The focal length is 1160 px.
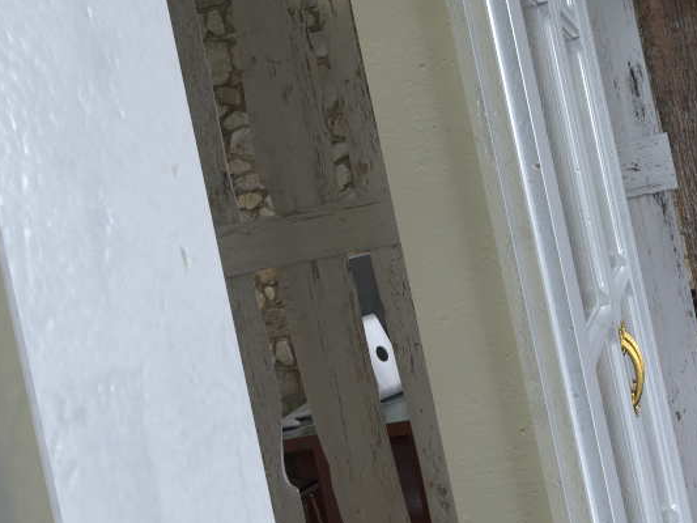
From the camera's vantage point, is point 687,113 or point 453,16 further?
point 687,113

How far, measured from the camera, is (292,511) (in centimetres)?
272

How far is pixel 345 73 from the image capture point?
2.58 m

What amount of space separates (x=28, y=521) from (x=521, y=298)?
2.61 ft

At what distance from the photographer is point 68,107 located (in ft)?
0.76

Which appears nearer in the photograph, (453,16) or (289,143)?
(453,16)

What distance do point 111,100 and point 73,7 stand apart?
2 cm

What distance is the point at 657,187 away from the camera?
95.0 inches

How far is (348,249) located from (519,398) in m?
1.63

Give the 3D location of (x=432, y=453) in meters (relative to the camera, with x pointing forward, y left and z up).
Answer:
(2.61, -0.19, -0.43)

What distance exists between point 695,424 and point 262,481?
2.30 meters

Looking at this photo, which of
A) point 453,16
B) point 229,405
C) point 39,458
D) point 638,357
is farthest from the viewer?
point 638,357

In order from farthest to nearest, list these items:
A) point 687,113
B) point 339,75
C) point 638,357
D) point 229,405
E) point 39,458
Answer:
point 339,75, point 687,113, point 638,357, point 229,405, point 39,458

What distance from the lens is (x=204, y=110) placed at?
8.81ft

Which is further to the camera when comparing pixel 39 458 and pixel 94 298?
pixel 94 298

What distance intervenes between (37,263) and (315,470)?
168 inches

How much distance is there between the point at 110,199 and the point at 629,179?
228 cm

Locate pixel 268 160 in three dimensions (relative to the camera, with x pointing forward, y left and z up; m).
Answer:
(2.65, 0.18, 0.23)

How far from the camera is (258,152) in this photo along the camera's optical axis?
8.72ft

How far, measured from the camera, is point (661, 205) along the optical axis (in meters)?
2.42

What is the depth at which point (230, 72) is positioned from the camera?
225 inches

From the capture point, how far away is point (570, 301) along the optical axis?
99cm

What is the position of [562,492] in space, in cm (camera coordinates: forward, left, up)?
(98, -18, -19)
